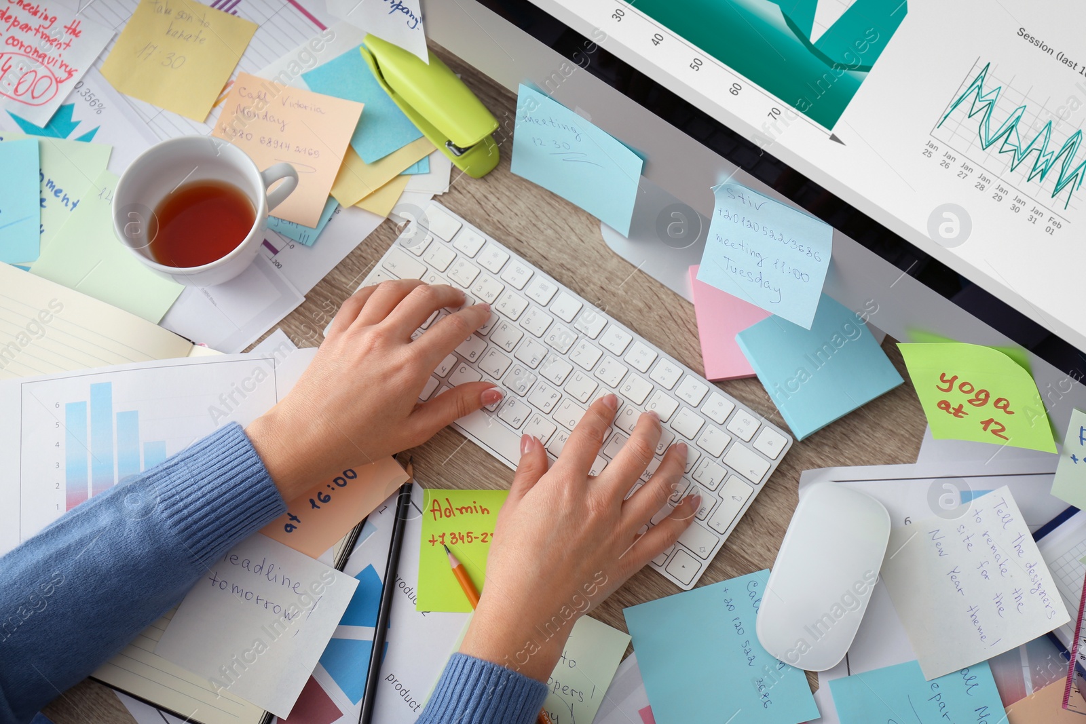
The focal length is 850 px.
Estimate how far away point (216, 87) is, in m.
0.585
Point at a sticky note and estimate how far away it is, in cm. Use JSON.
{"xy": [258, 621], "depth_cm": 50.4}
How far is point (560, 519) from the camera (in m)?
0.493
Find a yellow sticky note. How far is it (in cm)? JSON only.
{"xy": [977, 395], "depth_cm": 47.9}
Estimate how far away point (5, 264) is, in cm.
55.1
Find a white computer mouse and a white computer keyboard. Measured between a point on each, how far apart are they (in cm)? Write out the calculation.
White computer mouse: at (822, 577), depth ≈ 48.8 cm
White computer keyboard: at (580, 371), depth ≈ 52.4 cm
Gap across the image ≈ 18.1 cm
Depth gap = 52.4 - 48.8 = 3.6 cm
Total distance = √(gap across the image² + depth gap²) = √(18.1² + 3.6²) = 18.5 cm
